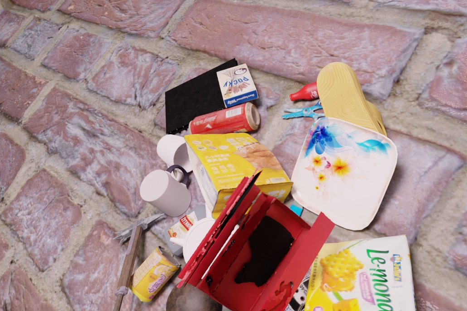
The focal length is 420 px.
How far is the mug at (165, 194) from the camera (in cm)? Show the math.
Endpoints: (173, 164), (173, 217)
Physical span ≈ 12.3 cm
Span in pixels = 217 − 164 = 53 px
Distance = focal length × physical span / span in pixels = 420 × 12.3 / 53 = 97.5 cm
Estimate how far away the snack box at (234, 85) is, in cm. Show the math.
Endpoints: (230, 67), (241, 103)
Physical span ≈ 9.3 cm
Span in pixels = √((241 − 230)² + (103 − 67)²) = 38 px
Distance = focal length × physical span / span in pixels = 420 × 9.3 / 38 = 102.8 cm
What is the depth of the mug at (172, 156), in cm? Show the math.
Endpoints: (163, 136), (190, 172)
Physical span ≈ 11.2 cm
Span in pixels = √((190 − 163)² + (172 − 136)²) = 45 px
Distance = focal length × physical span / span in pixels = 420 × 11.2 / 45 = 104.5 cm
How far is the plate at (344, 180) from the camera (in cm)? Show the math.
Endpoints: (372, 130), (336, 224)
Physical span ≈ 19.3 cm
Span in pixels = √((372 − 336)² + (224 − 130)²) = 101 px
Distance = focal length × physical span / span in pixels = 420 × 19.3 / 101 = 80.3 cm
